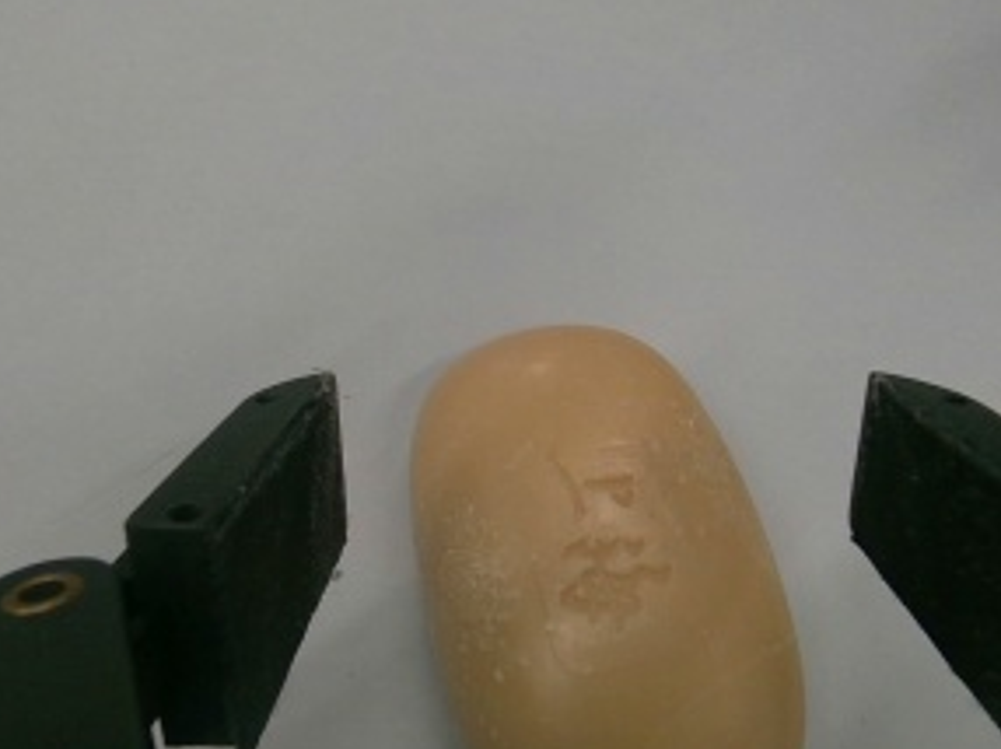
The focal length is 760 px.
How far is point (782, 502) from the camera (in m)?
0.149
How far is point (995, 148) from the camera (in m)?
0.203
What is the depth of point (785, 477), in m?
0.152
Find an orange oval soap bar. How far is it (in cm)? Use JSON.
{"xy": [614, 631], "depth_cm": 11.2}
